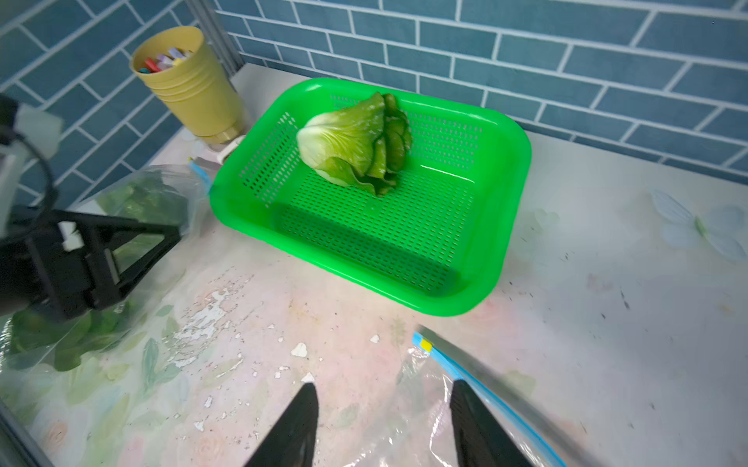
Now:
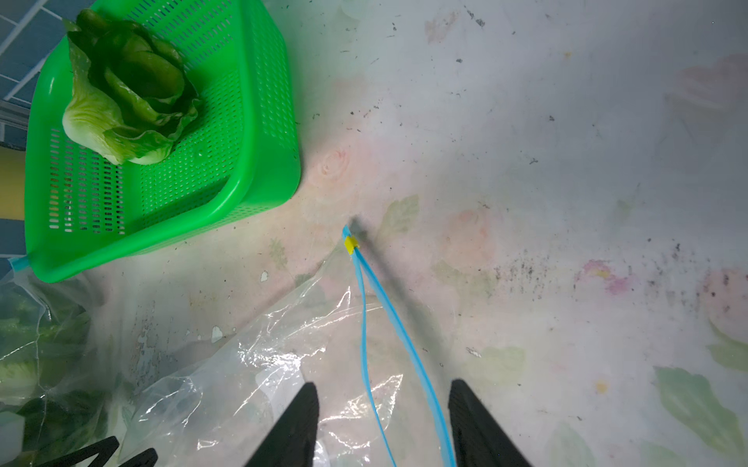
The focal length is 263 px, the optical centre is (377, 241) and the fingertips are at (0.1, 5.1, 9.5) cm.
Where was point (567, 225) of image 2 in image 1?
out of view
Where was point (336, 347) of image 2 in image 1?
[412, 449]
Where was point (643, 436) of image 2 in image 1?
out of view
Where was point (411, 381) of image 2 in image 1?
out of view
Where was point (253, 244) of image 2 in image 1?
[378, 307]
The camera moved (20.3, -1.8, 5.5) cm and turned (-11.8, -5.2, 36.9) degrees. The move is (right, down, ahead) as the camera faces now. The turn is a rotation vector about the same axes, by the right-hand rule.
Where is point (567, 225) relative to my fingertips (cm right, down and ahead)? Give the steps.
In image 1: out of view, so can't triangulate
Depth ~ 18.9 cm
Right of the camera = (x - centre x) * depth / focal length = (567 - 377) * 18.9 / 263 = 13.7 cm
Down from the camera = (y - centre y) * depth / focal length = (225 - 241) * 18.9 / 263 = -1.1 cm
From the fingertips = (right, down, depth) - fingertips = (13.7, -1.1, 18.9) - (0.1, 5.1, 9.5) = (13.6, -6.2, 9.4) cm
Between the fingers? no
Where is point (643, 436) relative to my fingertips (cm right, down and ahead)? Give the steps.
In image 1: out of view, so can't triangulate
Depth ~ 16.5 cm
Right of the camera ~ 16.8 cm
Down from the camera ~ 11.4 cm
From the fingertips = (right, down, depth) - fingertips = (16.8, 11.4, 16.5) - (0.1, 5.1, 9.5) = (16.7, 6.3, 7.0) cm
Between the fingers? no
